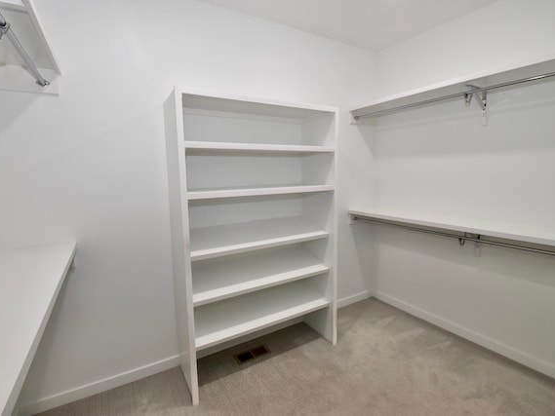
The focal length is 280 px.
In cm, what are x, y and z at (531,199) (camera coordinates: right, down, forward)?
(166, -6, 186)

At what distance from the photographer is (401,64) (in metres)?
2.56

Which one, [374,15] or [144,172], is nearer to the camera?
[144,172]

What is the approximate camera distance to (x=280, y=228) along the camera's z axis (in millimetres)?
2093

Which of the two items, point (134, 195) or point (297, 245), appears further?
point (297, 245)

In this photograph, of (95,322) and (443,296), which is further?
(443,296)

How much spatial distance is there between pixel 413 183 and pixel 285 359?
1.84 meters

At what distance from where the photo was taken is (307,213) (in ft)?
7.79

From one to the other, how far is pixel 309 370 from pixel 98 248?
5.21 ft

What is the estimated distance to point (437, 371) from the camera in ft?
6.19

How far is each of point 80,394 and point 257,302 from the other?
4.00ft

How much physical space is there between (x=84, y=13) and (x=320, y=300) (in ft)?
7.79

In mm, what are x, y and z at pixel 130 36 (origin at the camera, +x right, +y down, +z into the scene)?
(-881, -1025, 1638)

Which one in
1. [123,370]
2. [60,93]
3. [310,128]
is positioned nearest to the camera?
[60,93]

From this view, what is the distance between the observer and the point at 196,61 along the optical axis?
72.8 inches

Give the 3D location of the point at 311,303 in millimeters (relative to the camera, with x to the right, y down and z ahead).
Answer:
(257, 726, 2116)

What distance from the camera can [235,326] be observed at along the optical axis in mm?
1816

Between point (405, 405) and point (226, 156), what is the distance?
6.35 ft

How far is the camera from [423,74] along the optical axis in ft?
7.87

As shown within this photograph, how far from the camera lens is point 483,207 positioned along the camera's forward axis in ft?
6.85

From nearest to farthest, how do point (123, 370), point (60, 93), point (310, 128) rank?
point (60, 93), point (123, 370), point (310, 128)

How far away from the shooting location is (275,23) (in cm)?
214

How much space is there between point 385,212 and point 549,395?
1483mm
